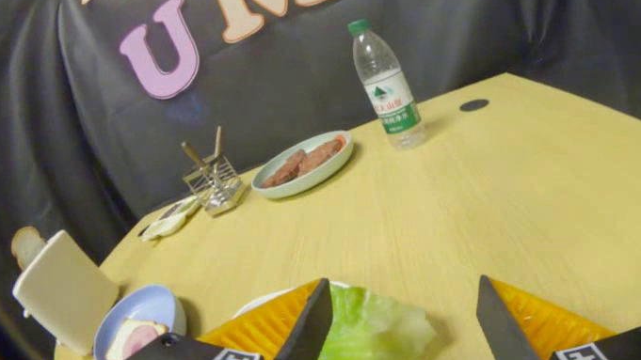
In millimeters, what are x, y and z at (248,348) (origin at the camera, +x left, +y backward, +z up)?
(31, -93, -67)

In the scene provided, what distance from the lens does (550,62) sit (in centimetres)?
57.9

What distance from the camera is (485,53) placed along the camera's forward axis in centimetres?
62.4

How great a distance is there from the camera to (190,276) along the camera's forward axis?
0.428m

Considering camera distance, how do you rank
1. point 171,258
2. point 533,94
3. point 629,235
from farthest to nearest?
1. point 171,258
2. point 533,94
3. point 629,235

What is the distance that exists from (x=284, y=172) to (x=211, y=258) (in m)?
0.234

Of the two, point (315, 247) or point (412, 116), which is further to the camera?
point (412, 116)

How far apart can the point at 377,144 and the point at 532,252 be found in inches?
15.58

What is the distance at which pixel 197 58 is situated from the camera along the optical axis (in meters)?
0.805

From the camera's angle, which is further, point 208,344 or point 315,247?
point 315,247

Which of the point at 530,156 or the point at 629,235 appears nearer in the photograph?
the point at 629,235

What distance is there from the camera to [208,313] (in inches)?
12.73

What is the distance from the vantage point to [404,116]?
43.7 centimetres

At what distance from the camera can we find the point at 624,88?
1.528 feet

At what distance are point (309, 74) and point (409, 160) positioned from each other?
489 mm

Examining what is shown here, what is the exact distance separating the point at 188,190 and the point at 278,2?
2.391ft

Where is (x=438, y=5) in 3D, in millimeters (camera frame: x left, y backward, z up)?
(-259, -607, 500)

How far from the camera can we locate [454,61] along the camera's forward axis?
653 mm

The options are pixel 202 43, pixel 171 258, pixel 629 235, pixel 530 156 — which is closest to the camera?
pixel 629 235

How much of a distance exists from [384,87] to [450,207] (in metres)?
0.232

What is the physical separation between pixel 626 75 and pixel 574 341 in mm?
850

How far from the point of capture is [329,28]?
714 mm

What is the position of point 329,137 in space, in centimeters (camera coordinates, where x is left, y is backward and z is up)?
(-1.8, -64.2, 10.1)
